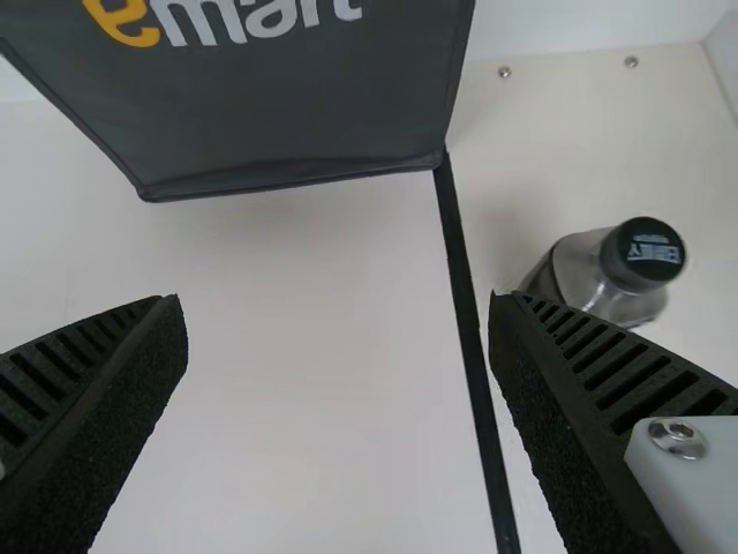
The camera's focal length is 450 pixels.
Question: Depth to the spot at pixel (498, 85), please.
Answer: About 48.1 cm

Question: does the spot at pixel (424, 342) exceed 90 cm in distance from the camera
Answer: No

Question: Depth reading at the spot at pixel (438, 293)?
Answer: About 40.6 cm

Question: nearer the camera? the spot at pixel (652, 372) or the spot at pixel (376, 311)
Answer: The spot at pixel (652, 372)

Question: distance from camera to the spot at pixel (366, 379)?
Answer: About 38.2 cm

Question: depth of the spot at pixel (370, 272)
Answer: About 41.2 cm

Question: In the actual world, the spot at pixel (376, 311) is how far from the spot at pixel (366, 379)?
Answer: About 6.0 cm

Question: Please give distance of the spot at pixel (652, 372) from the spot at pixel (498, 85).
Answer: About 46.5 cm

